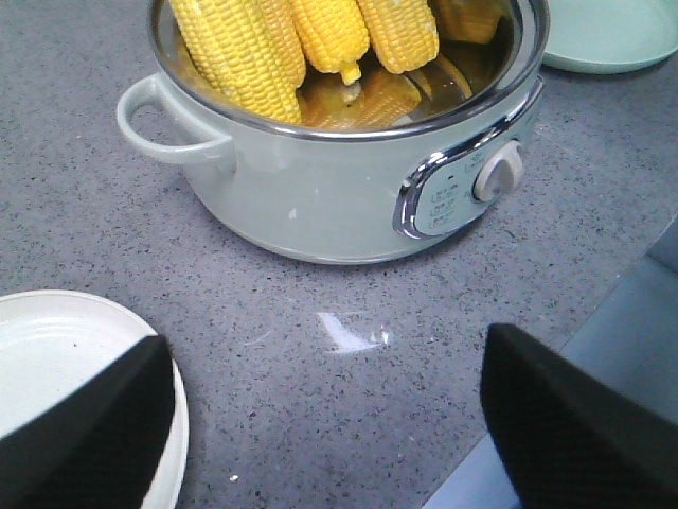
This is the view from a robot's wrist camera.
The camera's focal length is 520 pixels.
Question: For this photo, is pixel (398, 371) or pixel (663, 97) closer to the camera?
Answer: pixel (398, 371)

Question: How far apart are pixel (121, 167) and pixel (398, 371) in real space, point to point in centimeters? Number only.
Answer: 27.7

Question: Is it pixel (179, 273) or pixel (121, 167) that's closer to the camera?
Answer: pixel (179, 273)

